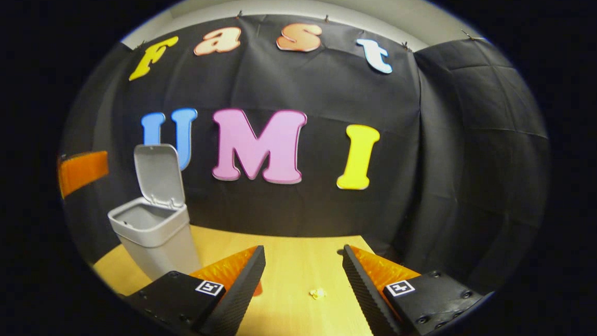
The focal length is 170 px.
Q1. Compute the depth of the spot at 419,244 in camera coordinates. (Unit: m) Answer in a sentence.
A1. In camera coordinates, the spot at 419,244 has a depth of 0.650m.

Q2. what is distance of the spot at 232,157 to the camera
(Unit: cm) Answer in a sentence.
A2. Looking through the camera, the spot at 232,157 is about 60.1cm away.

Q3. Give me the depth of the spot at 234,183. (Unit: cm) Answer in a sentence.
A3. The estimated depth of the spot at 234,183 from the camera is 62.8cm.

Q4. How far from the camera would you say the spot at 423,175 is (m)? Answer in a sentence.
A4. The spot at 423,175 is at a depth of 0.717m.

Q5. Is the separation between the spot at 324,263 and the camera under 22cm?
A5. No

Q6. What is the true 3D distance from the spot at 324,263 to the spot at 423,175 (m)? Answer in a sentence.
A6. From the spot at 324,263 to the spot at 423,175 it is 0.718m.

